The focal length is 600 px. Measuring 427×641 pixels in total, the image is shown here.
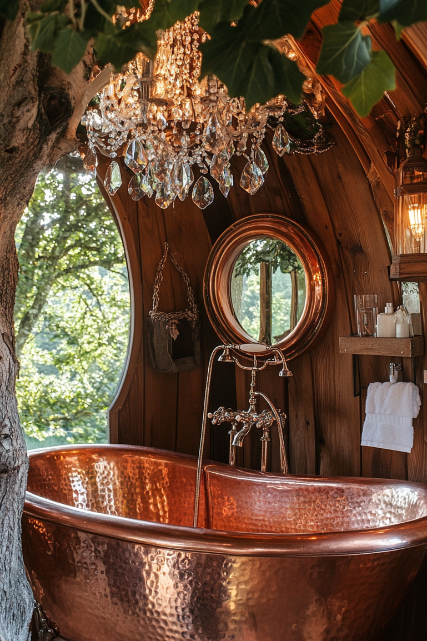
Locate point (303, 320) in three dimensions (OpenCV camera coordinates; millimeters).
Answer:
(405, 2, 2715)

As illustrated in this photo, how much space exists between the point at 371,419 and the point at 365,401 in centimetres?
13

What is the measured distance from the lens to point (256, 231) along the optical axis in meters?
2.86

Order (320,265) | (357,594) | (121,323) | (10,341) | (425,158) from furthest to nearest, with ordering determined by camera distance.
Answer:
(121,323)
(320,265)
(425,158)
(357,594)
(10,341)

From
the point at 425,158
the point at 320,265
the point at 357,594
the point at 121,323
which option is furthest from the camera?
the point at 121,323

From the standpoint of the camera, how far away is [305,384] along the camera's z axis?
2806 millimetres

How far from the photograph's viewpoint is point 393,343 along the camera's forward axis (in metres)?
2.36

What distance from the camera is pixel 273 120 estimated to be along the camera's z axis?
2.61 m

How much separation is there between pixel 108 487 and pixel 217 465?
558 millimetres

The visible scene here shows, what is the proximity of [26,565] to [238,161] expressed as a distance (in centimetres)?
201

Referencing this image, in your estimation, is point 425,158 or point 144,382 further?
point 144,382

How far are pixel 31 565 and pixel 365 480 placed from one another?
1284mm

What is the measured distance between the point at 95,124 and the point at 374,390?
1517mm

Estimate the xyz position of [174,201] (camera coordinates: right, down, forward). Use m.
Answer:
(-0.20, -0.60, 3.05)

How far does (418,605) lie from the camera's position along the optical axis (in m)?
2.22

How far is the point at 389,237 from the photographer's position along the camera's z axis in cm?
254

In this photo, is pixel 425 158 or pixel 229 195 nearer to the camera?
pixel 425 158

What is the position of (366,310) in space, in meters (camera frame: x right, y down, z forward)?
(0.64, -0.04, 2.53)

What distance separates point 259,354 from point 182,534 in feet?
3.71

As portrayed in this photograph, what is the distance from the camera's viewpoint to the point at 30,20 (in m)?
0.58

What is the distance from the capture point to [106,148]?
7.34 ft

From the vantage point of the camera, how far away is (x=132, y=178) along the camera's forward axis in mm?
2345

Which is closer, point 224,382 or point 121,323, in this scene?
point 224,382
